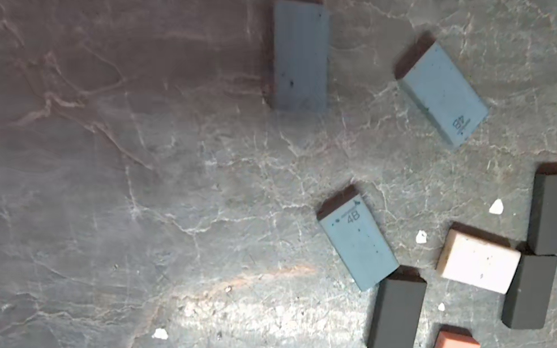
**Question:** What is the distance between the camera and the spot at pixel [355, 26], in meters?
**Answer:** 0.187 meters

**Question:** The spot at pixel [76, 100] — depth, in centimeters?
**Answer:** 18.4 centimeters

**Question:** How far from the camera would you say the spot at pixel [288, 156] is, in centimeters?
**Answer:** 19.2 centimeters

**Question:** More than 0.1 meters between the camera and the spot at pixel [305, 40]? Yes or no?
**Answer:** Yes

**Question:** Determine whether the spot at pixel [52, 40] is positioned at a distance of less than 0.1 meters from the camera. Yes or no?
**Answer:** No

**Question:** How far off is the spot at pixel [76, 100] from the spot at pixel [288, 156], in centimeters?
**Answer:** 9.2 centimeters

